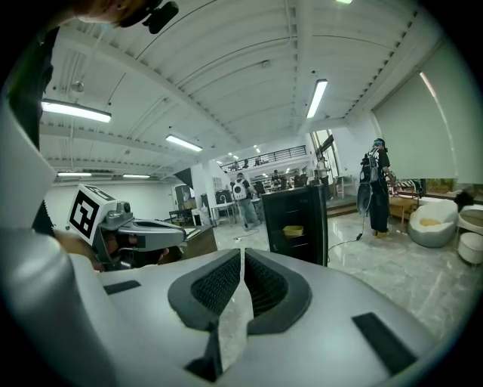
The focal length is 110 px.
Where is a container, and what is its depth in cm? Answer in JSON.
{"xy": [292, 230], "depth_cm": 87.3}
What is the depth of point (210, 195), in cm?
440.5
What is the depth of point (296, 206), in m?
0.877
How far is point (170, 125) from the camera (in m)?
2.130
